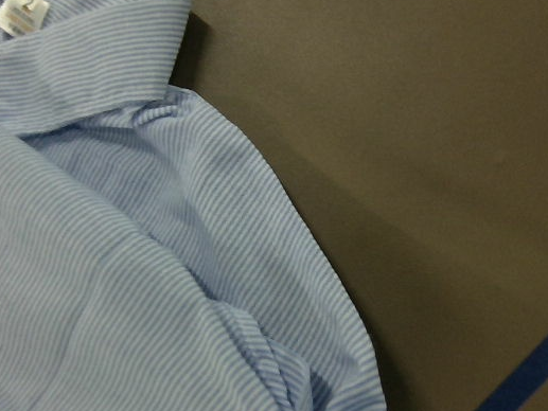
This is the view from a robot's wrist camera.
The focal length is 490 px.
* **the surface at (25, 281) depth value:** 209 mm
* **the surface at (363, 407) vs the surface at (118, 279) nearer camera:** the surface at (363, 407)
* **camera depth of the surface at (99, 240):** 196 mm
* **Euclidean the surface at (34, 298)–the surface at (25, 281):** 9 mm
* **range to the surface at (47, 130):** 238 mm
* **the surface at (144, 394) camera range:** 185 mm
